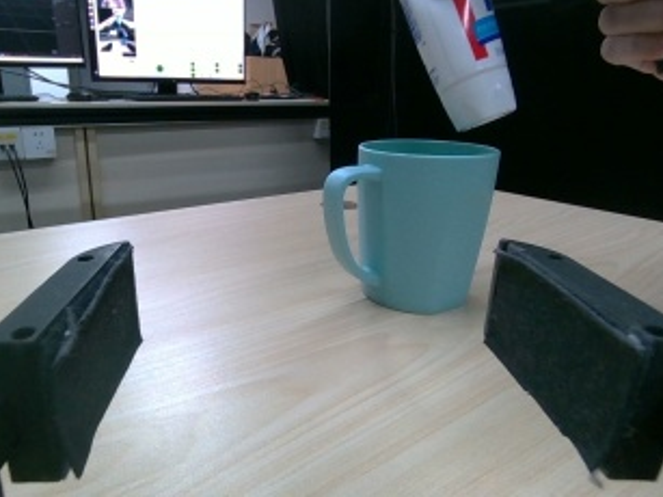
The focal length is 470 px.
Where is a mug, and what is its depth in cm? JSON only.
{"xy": [422, 223], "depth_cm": 27.4}
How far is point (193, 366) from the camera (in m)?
0.242
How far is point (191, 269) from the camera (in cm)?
37.2
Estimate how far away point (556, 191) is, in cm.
106.9
